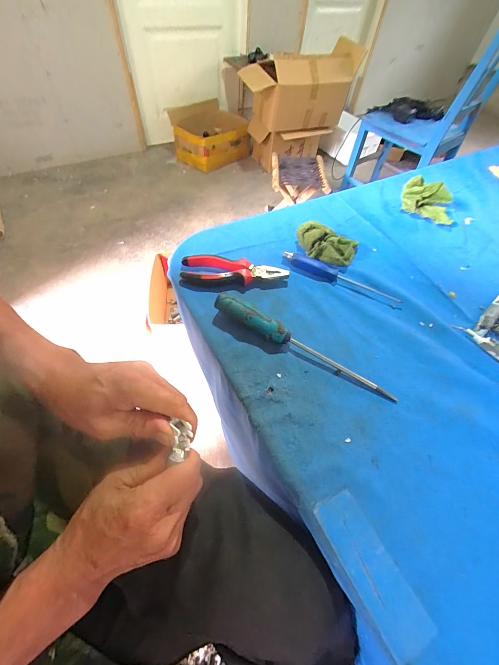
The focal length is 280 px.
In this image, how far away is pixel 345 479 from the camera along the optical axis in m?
0.279

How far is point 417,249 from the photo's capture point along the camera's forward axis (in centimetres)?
49.2

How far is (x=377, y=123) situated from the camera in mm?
1494

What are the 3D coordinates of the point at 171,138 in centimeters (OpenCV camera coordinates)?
(-54.8, -136.2, 195.4)

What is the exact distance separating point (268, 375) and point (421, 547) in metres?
0.214

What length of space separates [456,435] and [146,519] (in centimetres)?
32.5

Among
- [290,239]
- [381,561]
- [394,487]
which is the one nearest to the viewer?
[381,561]

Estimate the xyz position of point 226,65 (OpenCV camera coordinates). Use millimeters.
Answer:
(-164, -1934, 2018)

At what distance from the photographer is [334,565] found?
245mm

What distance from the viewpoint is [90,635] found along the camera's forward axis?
265mm

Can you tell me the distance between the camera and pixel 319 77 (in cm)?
159.8

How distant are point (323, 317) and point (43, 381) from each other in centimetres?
33.6

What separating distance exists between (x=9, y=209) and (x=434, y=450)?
1947 millimetres

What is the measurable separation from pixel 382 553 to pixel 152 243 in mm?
1458

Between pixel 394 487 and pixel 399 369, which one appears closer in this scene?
pixel 394 487

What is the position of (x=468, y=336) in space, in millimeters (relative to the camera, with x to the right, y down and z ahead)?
(305, 5, 389)

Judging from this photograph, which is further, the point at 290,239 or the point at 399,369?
the point at 290,239

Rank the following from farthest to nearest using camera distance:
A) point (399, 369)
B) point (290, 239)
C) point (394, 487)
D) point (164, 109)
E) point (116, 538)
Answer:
point (164, 109) → point (290, 239) → point (399, 369) → point (394, 487) → point (116, 538)

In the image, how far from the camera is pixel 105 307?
4.361 ft

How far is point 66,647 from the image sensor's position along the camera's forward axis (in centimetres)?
25.5

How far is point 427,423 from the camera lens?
317 millimetres

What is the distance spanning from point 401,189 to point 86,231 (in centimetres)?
142.7

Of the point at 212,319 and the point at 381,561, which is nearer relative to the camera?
the point at 381,561
